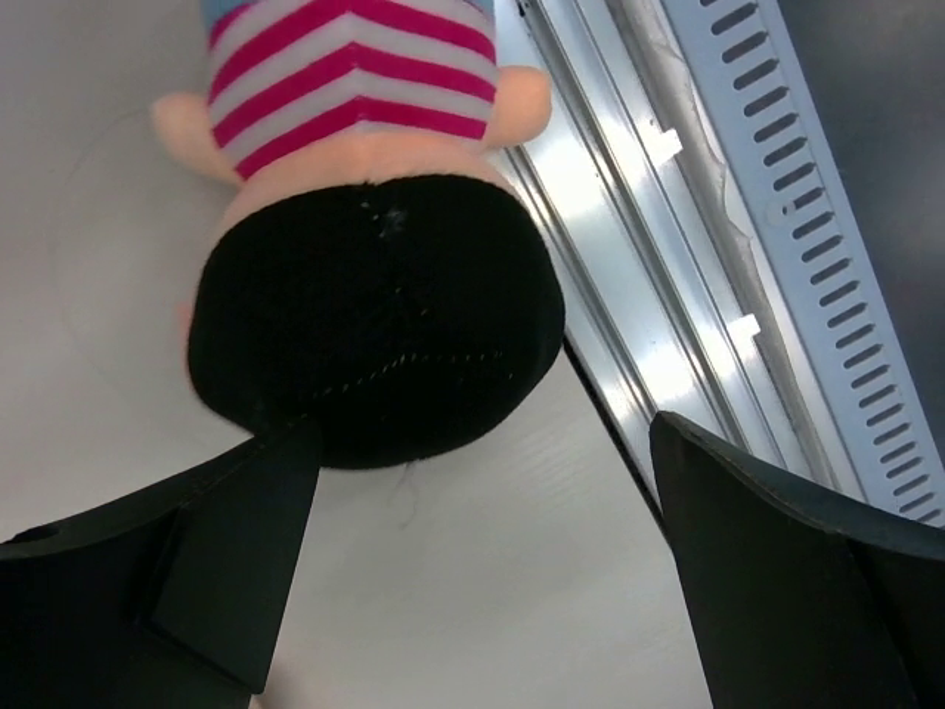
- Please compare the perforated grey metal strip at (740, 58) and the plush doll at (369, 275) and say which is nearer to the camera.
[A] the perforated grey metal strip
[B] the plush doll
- B
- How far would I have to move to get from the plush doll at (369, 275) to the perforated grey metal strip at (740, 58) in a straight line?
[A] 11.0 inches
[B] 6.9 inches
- B
